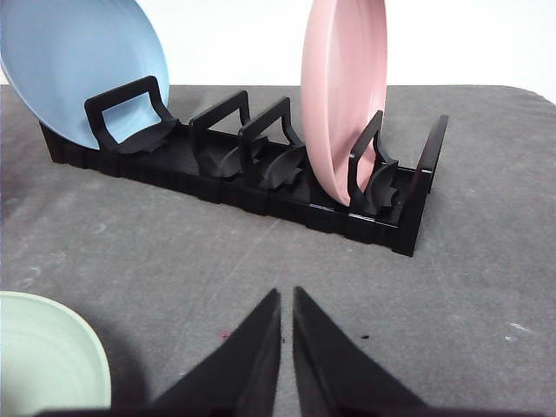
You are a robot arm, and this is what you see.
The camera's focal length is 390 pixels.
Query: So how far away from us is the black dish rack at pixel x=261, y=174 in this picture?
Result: 37.0 cm
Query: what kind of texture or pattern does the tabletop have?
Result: mottled dark grey with small specks
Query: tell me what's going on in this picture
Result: a black rack sits on a dark grey surface, with a light blue plate and a pink plate standing upright in it. a pale green plate lies partly in view at the bottom left. dark gripper fingers poke in from the bottom edge.
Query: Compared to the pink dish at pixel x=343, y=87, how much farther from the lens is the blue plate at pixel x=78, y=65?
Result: 6.7 cm
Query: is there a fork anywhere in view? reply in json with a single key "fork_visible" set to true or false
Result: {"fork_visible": false}
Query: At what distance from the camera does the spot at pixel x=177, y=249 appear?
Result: 32.2 cm
